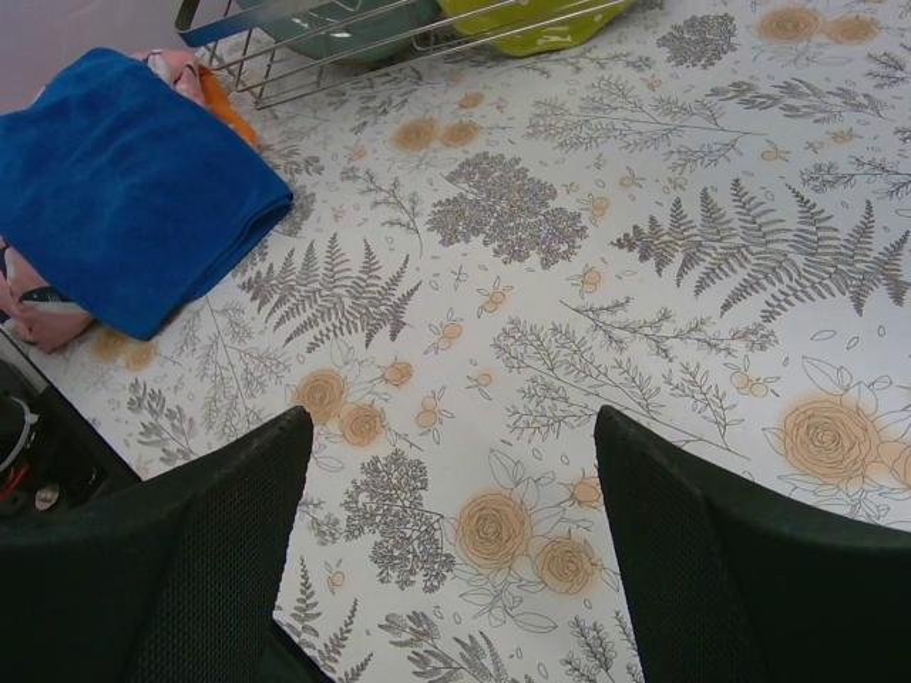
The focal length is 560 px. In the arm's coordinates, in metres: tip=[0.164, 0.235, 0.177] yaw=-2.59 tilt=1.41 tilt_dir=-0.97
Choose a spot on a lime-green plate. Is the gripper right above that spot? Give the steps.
Lime-green plate: at (564, 34)
Going straight down, the gripper lands at: (553, 542)
Gap right in the picture: about 0.044 m
Gap up in the picture: about 0.391 m
Picture right, in the arm's axes = (cos(yaw), sin(yaw)) = (cos(-2.59), sin(-2.59)) = (-0.852, -0.524)
Picture up, in the arm's axes = (-sin(yaw), cos(yaw)) = (0.524, -0.852)
Move = gap right * picture right + gap up * picture up = 0.044 * (-0.852, -0.524) + 0.391 * (0.524, -0.852) = (0.167, -0.356) m
Goal = tip + move = (0.164, 0.235) + (0.167, -0.356) = (0.331, -0.121) m
Length of the move = sqrt(0.167^2 + (-0.356)^2) = 0.393 m
Lined up (within 0.02 m)? 0.393 >= 0.02, so no
